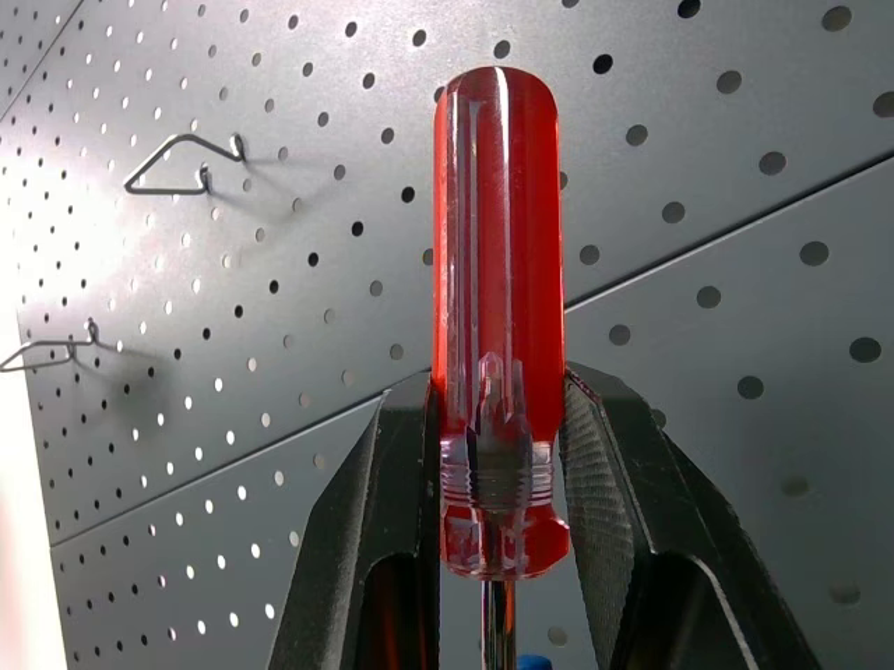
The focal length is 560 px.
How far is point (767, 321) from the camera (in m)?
0.12
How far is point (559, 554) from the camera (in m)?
0.10
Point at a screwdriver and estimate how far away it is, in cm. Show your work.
Location: (497, 370)
Edge pixels: (433, 370), (563, 366)
Span in the image = sqrt((563 - 433)**2 + (370 - 366)**2) = 130 px
Physical span ~ 2.3 cm
Depth = focal length * physical span / span in the image = 560 * 2.3 / 130 = 9.9 cm
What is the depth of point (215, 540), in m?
0.23
